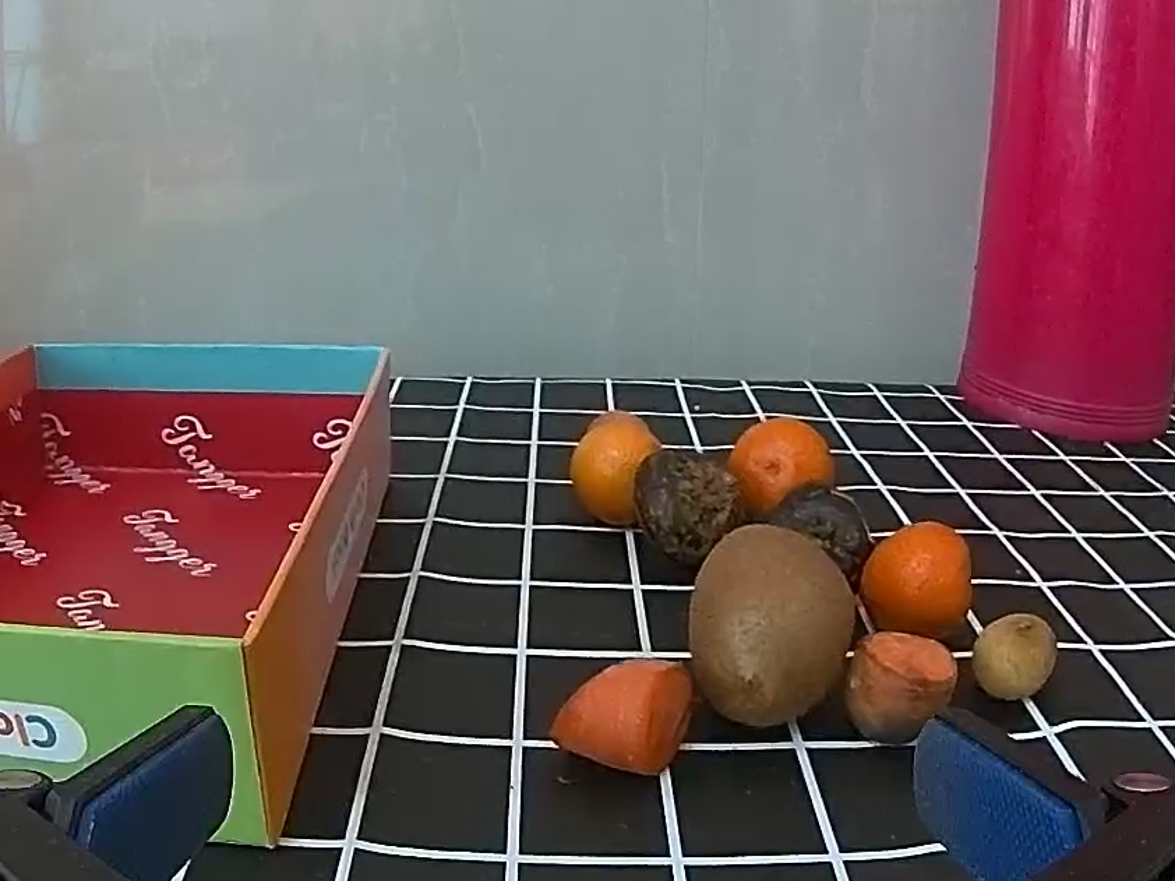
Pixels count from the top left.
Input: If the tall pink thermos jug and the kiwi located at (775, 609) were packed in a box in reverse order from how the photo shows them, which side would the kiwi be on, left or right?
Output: right
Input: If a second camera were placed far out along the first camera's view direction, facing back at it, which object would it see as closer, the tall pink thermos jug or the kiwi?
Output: the tall pink thermos jug
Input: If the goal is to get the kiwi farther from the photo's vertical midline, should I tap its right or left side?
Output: left
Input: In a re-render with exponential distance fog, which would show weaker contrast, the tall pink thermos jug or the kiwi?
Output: the tall pink thermos jug
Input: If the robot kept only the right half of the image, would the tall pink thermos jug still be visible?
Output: yes
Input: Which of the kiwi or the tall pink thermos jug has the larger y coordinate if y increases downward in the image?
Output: the kiwi
